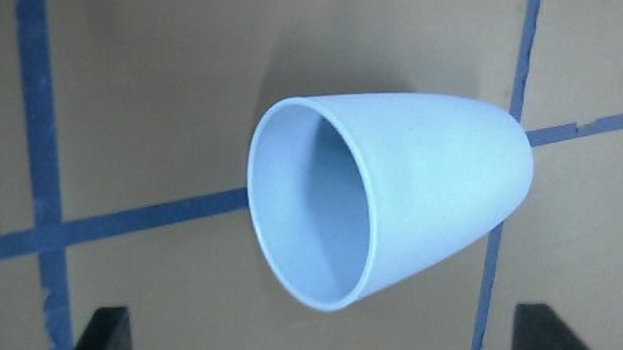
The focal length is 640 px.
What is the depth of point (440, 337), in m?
0.369
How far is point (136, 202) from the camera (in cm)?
25.1
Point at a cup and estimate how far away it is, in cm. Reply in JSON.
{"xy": [377, 184], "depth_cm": 20.8}
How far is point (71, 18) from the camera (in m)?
0.218
